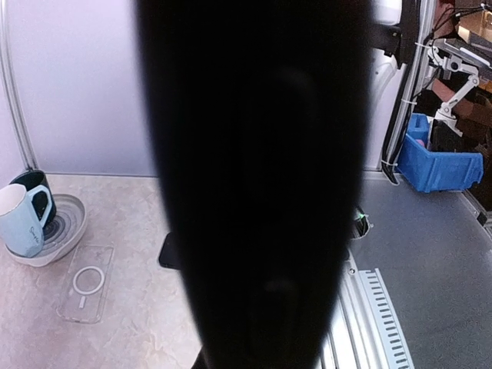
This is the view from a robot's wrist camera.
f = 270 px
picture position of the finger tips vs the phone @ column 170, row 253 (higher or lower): lower
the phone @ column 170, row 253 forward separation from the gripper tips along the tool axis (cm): 26.9
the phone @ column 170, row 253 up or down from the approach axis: down
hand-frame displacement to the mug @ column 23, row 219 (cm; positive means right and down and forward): -34.5, 10.0, 20.2
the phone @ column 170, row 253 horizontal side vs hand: left
